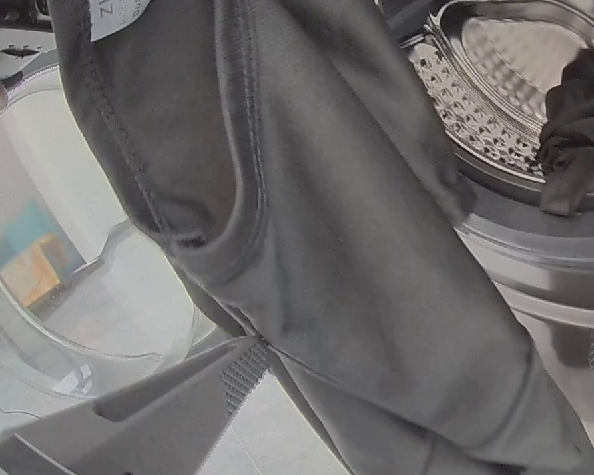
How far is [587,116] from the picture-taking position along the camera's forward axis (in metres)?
0.24

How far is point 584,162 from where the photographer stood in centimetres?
22.0

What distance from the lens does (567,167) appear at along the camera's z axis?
0.23 meters

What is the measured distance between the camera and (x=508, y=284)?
0.899 ft

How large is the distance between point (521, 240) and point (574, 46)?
309mm

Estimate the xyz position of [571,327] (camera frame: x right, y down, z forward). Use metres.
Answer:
(0.219, 0.088, 0.230)

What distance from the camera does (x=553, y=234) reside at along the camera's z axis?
0.670ft

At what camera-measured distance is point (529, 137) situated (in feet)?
1.39

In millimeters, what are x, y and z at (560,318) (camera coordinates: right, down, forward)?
(210, 80, 234)

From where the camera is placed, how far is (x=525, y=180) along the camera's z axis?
0.840ft

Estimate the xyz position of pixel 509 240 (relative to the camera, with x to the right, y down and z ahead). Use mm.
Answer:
(157, 7, 230)

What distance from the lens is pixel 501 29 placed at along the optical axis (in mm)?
364

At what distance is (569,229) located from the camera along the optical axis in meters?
0.20
